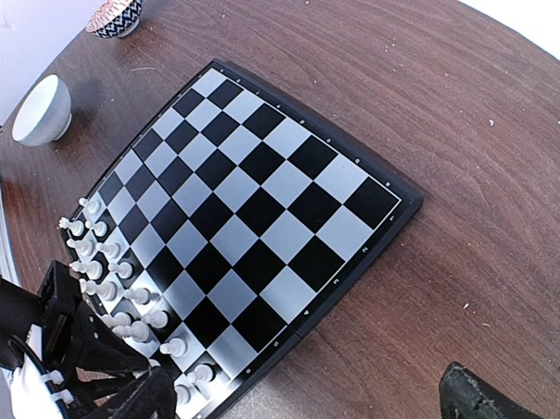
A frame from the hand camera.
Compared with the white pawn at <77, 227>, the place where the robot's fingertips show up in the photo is lower.
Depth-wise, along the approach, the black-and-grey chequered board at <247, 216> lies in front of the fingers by 7 inches.
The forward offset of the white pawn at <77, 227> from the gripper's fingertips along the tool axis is 8 inches.
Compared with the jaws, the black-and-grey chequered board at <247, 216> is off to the left.
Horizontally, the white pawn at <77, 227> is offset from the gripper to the left.
